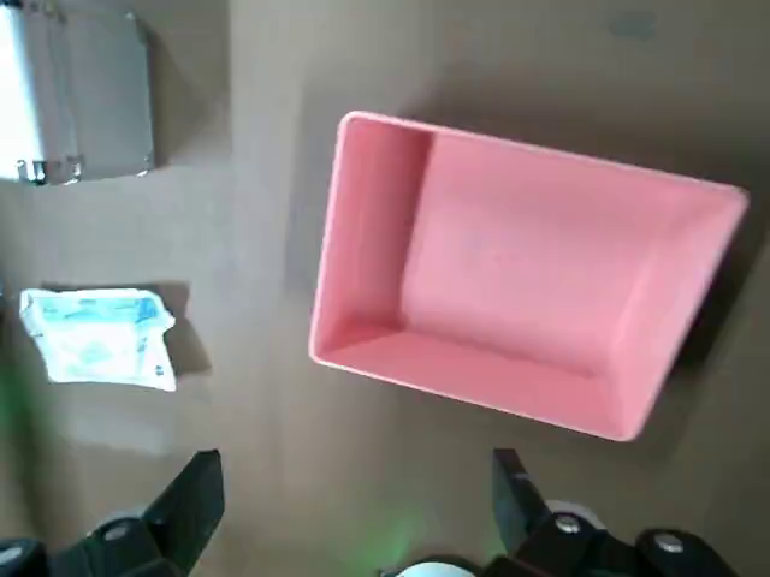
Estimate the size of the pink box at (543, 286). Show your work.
True span ≈ 32.1 cm
Opposite edges: (323, 241), (694, 317)
Apparent span = √((694 − 323)² + (317 − 241)²) = 379 px
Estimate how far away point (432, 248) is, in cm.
50.6
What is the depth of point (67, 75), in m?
0.40
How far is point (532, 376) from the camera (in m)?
0.50
